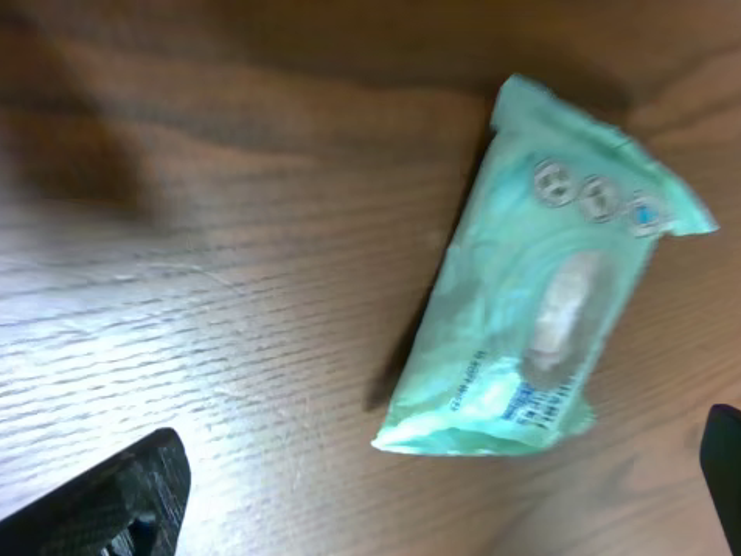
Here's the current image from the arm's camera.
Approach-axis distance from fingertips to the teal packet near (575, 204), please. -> about 7.9cm
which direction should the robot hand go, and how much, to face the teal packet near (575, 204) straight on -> right by 4.4cm; up by 2.7cm
